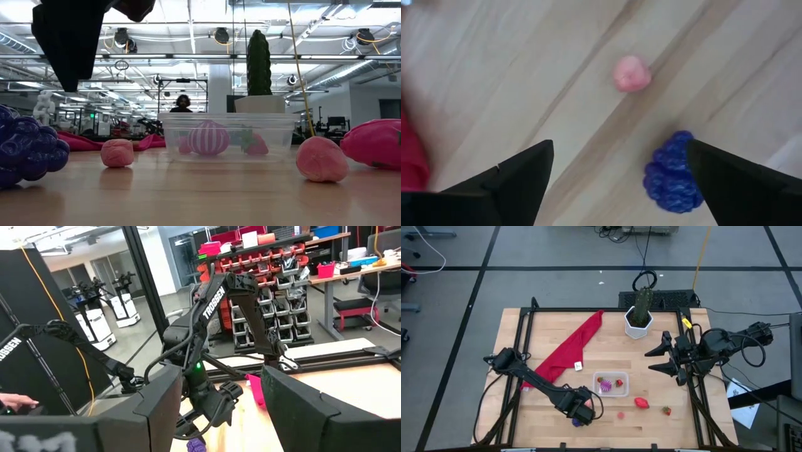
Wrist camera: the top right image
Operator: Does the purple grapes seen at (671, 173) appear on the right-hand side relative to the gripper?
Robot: Yes.
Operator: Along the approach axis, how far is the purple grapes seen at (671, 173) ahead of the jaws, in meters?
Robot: The remaining forward travel before the fingers are even with the purple grapes seen at (671, 173) is 0.031 meters.
